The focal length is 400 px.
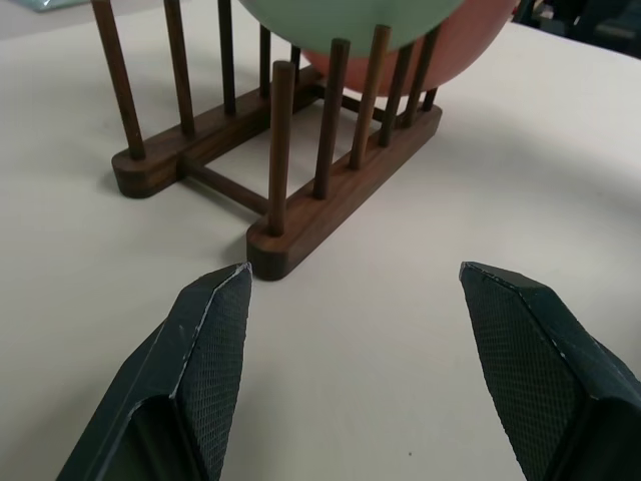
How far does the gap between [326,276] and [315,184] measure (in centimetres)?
4.8

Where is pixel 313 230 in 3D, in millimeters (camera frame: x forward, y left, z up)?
(198, 3, 5)

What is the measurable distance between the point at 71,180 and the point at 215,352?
0.201 metres

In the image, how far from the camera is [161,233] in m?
0.202

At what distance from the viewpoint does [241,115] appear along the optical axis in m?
0.267

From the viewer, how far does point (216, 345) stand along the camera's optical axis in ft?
0.242

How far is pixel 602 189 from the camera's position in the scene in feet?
0.925

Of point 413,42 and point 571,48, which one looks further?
point 571,48

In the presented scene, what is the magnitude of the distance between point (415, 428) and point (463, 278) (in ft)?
0.222

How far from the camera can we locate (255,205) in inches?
8.38

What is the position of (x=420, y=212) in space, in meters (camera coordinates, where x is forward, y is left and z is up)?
(0.242, -0.061, 0.018)

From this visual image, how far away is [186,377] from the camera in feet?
0.200

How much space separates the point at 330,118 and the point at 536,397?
0.146 m

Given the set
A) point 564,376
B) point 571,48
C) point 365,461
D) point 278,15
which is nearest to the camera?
point 564,376

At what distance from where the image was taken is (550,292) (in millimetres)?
75

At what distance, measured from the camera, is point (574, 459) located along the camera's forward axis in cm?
6.1

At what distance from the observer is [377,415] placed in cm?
14.2

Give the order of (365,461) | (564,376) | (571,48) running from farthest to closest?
1. (571,48)
2. (365,461)
3. (564,376)

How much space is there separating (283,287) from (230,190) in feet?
0.218

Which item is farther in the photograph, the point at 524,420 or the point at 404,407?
the point at 404,407

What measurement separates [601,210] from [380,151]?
0.512 ft

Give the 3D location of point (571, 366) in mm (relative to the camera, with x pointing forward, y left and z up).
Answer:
(61, -39, -19)

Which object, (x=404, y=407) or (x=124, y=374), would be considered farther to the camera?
(x=404, y=407)
